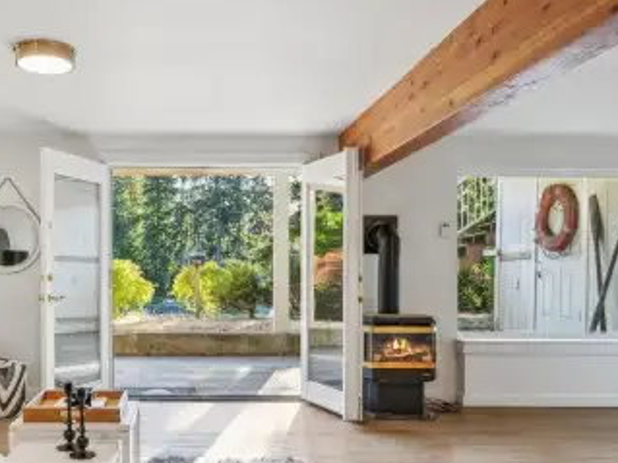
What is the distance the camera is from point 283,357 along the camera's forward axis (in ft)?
31.1

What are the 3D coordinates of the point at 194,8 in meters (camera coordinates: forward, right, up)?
(3.18, -0.51, 0.97)

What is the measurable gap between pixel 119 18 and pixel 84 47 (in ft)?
1.56

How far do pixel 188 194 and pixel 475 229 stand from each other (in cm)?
558

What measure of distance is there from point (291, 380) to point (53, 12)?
4951 mm

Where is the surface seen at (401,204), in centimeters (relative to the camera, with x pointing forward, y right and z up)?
(625, 75, 21)

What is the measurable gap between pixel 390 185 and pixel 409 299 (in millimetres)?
978

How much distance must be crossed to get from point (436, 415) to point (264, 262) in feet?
20.4

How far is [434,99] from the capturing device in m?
3.92

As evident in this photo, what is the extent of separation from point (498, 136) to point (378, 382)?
239 cm

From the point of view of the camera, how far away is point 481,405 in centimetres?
606

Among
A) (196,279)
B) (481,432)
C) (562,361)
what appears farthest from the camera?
(196,279)

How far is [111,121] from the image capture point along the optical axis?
538 centimetres

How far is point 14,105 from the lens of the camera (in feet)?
15.9

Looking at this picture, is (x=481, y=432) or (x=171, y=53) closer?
(x=171, y=53)

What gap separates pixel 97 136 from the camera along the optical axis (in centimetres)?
588

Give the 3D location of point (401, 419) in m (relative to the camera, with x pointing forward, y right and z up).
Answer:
(5.49, 0.69, -1.43)

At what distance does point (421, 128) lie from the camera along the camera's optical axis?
4.15 meters

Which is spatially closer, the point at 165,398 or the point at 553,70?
the point at 553,70

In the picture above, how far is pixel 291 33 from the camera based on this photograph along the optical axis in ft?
11.7

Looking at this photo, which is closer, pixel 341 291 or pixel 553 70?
pixel 553 70

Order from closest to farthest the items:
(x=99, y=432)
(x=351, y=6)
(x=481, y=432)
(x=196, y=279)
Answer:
(x=99, y=432) → (x=351, y=6) → (x=481, y=432) → (x=196, y=279)

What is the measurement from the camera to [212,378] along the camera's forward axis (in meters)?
7.28
